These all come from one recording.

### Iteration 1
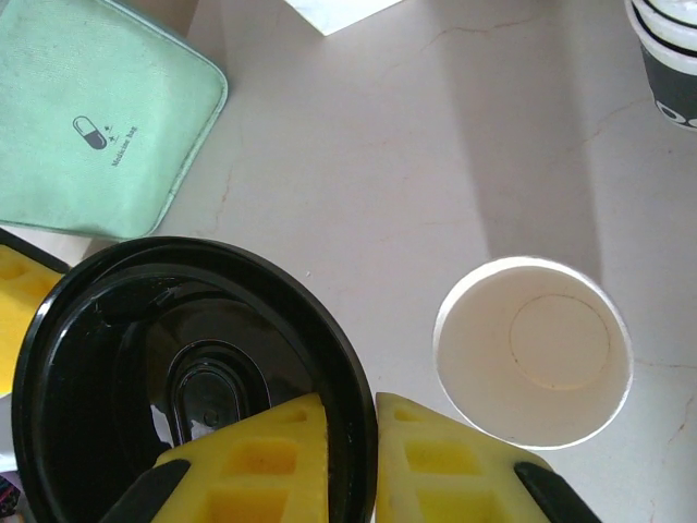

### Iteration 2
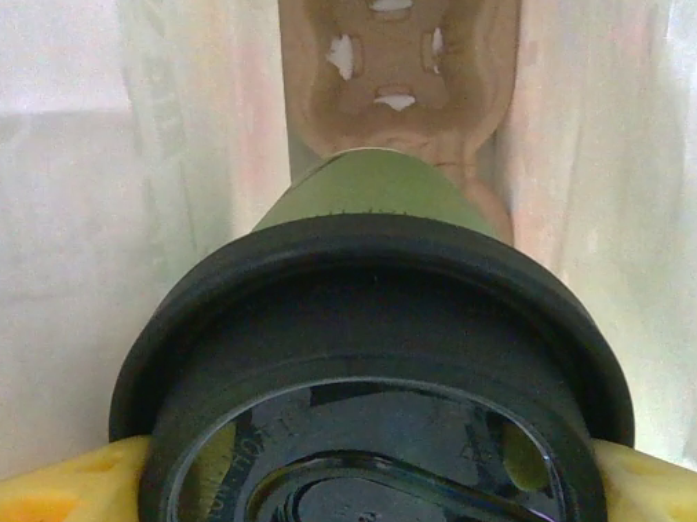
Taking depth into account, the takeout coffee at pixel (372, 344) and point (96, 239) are 30.4 cm apart.
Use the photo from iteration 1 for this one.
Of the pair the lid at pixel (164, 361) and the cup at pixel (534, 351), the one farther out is the cup.
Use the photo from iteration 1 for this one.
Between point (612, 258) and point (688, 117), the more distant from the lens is point (612, 258).
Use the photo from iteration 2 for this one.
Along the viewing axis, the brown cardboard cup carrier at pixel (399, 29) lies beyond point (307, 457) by 20.4 cm.
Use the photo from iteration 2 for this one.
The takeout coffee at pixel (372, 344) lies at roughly 6.6 cm from the camera.
